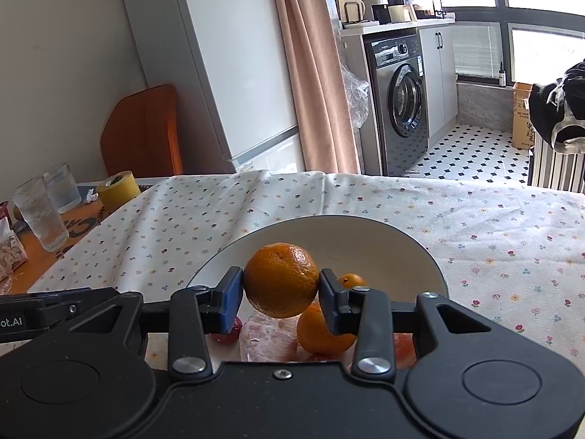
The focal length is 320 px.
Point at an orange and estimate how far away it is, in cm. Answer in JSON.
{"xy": [281, 275], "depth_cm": 12.6}
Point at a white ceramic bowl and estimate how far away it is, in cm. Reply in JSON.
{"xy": [391, 262], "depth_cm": 24.7}
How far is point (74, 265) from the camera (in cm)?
38.3
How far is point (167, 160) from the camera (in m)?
1.042
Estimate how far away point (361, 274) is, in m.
0.262
